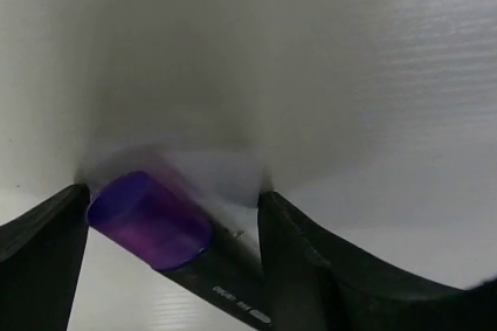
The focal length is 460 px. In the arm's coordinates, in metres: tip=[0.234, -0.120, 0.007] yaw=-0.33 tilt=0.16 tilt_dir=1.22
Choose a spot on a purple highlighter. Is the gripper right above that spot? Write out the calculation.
Purple highlighter: pixel (138, 213)
Going straight down, the gripper lands at: (170, 195)
Offset right in the image ≈ -0.009 m
Offset up in the image ≈ 0.011 m, ignoring height (the point only appears below the landing spot because of the viewpoint)
Image right, in the arm's axes = (cos(yaw), sin(yaw)) = (cos(-0.33), sin(-0.33)) = (0.946, -0.324)
Image up, in the arm's axes = (-sin(yaw), cos(yaw)) = (0.324, 0.946)
Move = offset right × image right + offset up × image up = -0.009 × (0.946, -0.324) + 0.011 × (0.324, 0.946) = (-0.005, 0.013) m
Target = tip + move = (0.234, -0.120) + (-0.005, 0.013) = (0.229, -0.107) m
Length of the move = √((-0.005)² + 0.013²) = 0.014 m
Lined up (within 0.02 m)? 0.014 < 0.02, so yes
